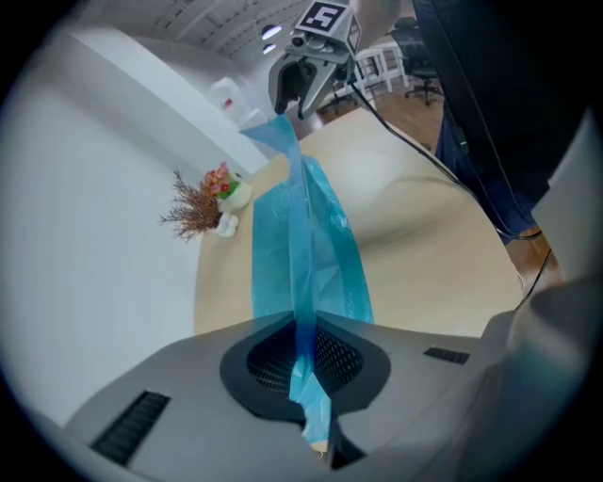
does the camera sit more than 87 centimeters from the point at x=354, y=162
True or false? false
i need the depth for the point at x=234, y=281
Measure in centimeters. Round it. about 45 centimeters
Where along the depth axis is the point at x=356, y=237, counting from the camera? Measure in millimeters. about 289 millimeters
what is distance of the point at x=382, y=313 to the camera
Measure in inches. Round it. about 8 inches
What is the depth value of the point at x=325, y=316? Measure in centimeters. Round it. about 9 centimeters
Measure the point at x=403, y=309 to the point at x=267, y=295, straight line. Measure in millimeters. about 313 millimeters
